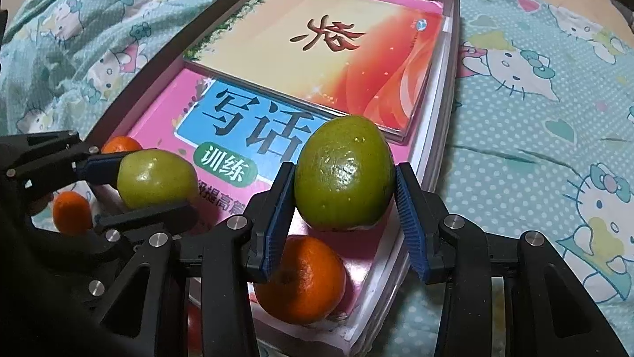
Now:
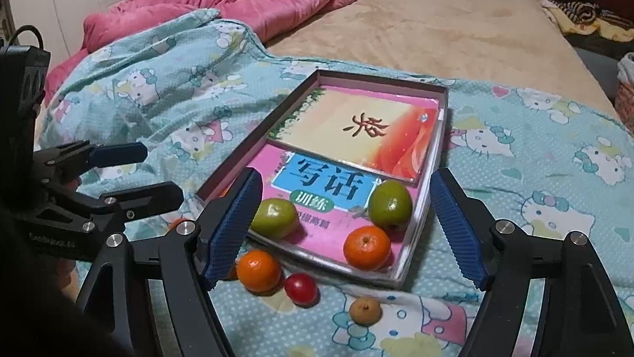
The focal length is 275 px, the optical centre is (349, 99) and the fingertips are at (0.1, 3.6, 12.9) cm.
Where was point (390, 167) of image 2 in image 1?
[361, 104]
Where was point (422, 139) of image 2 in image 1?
[418, 57]
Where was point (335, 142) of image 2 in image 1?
[276, 61]
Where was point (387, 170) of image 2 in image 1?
[354, 110]
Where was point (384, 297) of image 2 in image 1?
out of view
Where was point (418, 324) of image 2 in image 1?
out of view
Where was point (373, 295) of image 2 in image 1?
out of view
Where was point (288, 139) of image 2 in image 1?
[208, 59]
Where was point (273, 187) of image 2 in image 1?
[176, 137]
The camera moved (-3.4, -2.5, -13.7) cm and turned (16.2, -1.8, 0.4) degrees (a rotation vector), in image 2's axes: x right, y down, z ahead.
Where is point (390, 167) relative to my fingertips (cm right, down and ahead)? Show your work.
Match in image 1: (361, 104)
Lens distortion: too large to triangulate
Depth ≈ 30.2 cm
Right of the camera ≈ 4.7 cm
Down from the camera ≈ 7.7 cm
From the fingertips = (right, down, depth) - fingertips = (4.7, 7.7, 30.2) - (0.1, 3.6, 12.9) = (4.6, 4.1, 17.3) cm
Would the fingertips close on that exact spot? no
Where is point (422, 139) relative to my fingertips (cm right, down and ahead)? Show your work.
Match in image 1: (418, 57)
Lens distortion: small
Without the rotation = (418, 57) rotated by (-16.2, 1.8, -0.4) degrees = (427, 135)
Parallax in x = 427 - 422 = 5 px, too small to triangulate
Depth ≈ 33.6 cm
Right of the camera ≈ 9.3 cm
Down from the camera ≈ 5.1 cm
From the fingertips = (right, down, depth) - fingertips = (9.3, 5.1, 33.6) - (0.1, 3.6, 12.9) = (9.2, 1.5, 20.7) cm
Would the fingertips close on that exact spot? no
